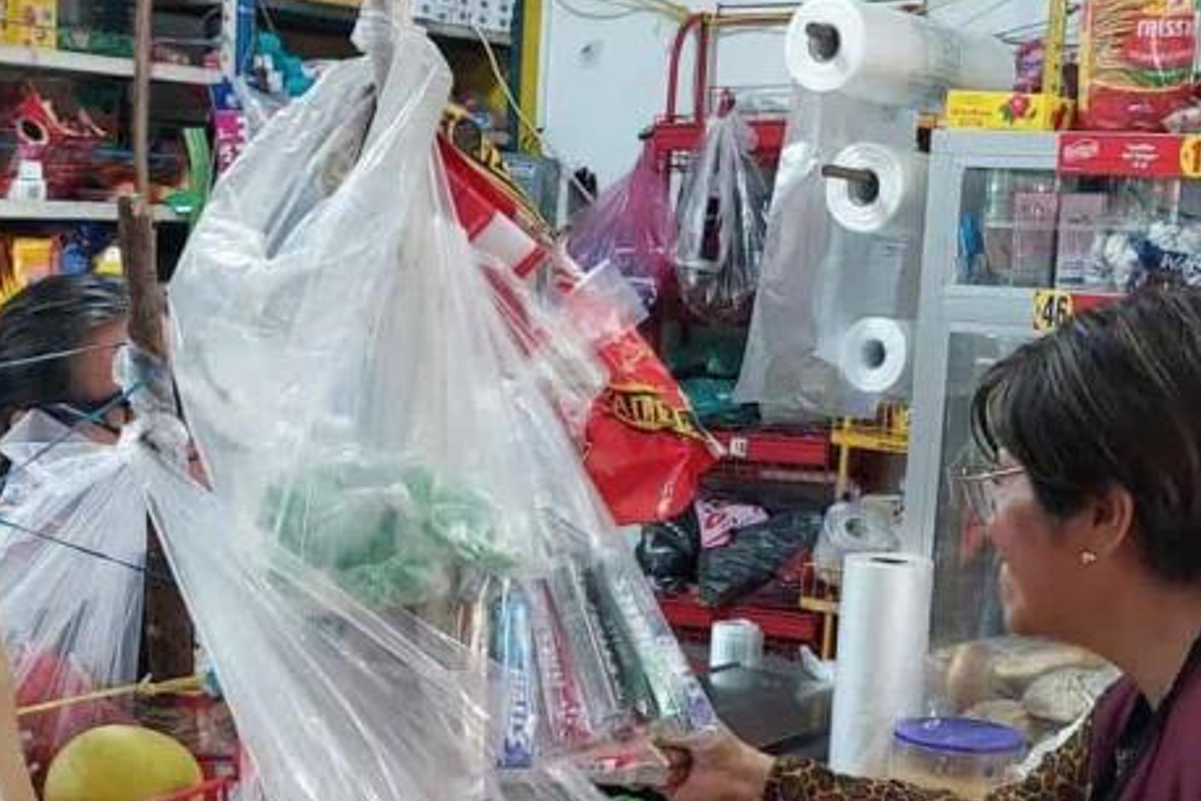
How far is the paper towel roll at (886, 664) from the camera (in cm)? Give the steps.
Edges: (887, 552), (873, 774)
Physical size ~ 36.7 cm
Apparent size = sqrt((887 - 873)**2 + (774 - 552)**2) = 222 px
Focal length ~ 1960 px
Distance = focal length * physical size / apparent size = 1960 * 36.7 / 222 = 324.0 cm
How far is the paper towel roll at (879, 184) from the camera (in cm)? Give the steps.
Edges: (822, 189), (922, 189)
Physical size ~ 20.3 cm
Apparent size = 922 - 822 = 100 px
Distance = focal length * physical size / apparent size = 1960 * 20.3 / 100 = 397.9 cm
